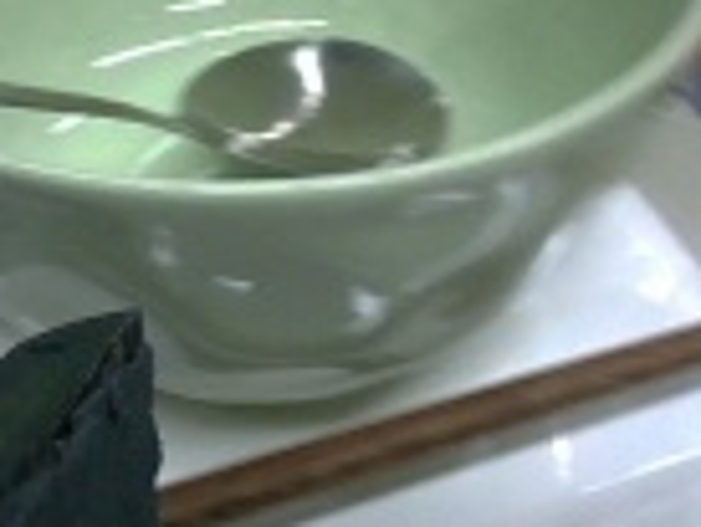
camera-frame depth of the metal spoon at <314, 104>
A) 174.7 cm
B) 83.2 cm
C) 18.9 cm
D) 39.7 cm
C)
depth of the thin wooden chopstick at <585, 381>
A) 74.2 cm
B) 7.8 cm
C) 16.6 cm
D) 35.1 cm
C)
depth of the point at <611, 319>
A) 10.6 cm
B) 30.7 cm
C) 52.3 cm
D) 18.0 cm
D)
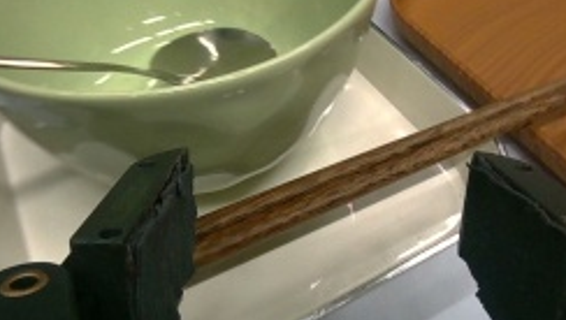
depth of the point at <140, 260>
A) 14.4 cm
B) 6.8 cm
B)
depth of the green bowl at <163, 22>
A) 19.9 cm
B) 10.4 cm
A)
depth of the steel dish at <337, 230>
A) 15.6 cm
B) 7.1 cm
A)
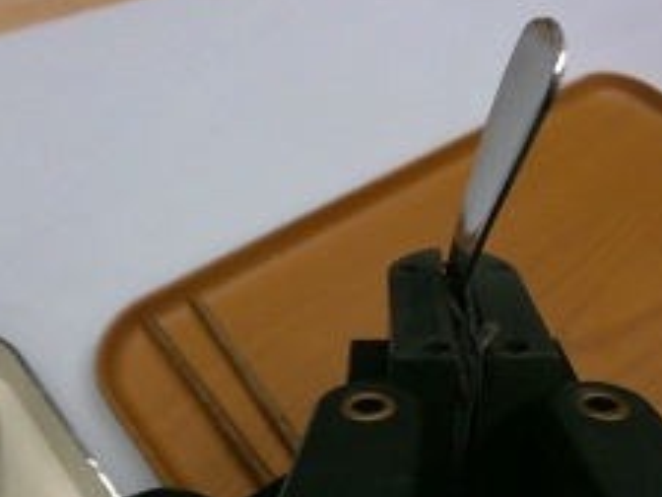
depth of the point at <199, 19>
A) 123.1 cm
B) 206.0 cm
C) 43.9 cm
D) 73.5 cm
C)
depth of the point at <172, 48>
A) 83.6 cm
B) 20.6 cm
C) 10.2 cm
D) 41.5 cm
D)
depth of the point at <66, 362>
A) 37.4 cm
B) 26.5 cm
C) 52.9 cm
B)
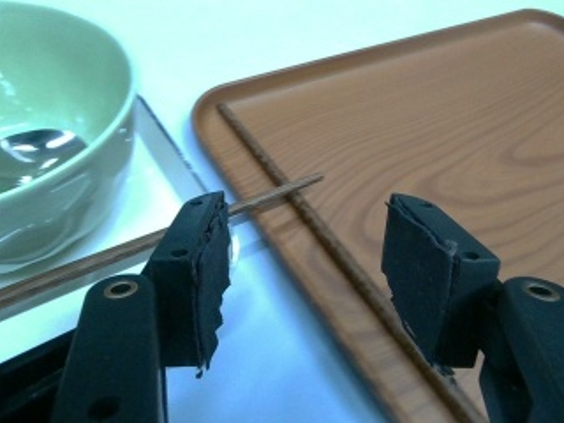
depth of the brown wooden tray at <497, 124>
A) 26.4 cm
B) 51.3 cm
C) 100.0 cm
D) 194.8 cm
A)
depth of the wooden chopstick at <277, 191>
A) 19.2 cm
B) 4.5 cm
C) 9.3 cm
A)
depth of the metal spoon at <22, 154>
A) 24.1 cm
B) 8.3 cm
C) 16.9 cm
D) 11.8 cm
C)
